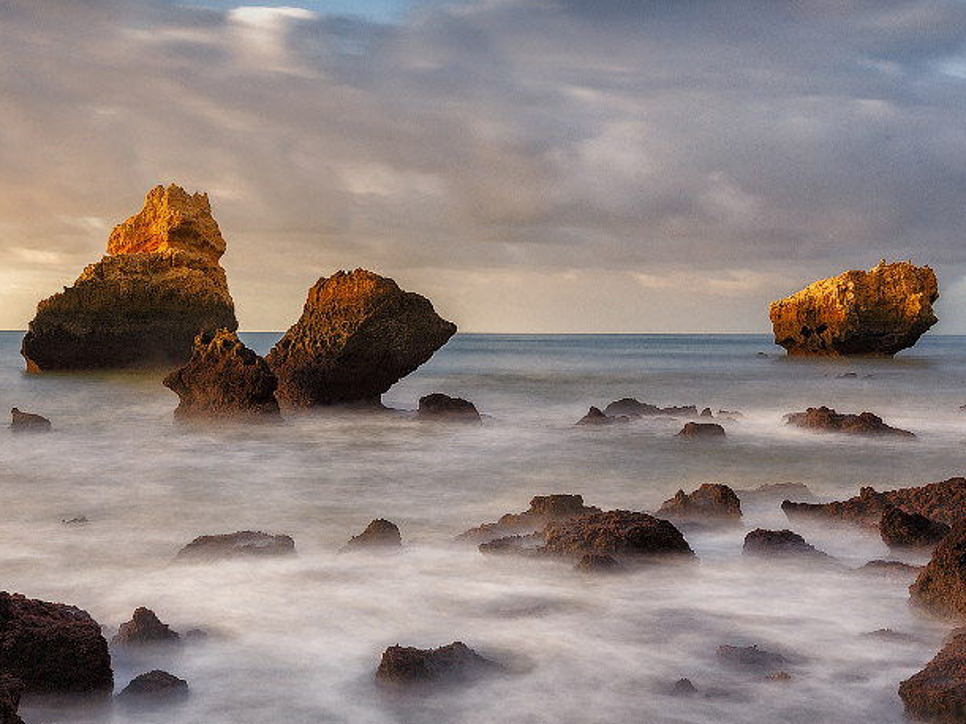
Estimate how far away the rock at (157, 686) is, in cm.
473.8
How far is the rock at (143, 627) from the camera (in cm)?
558.6
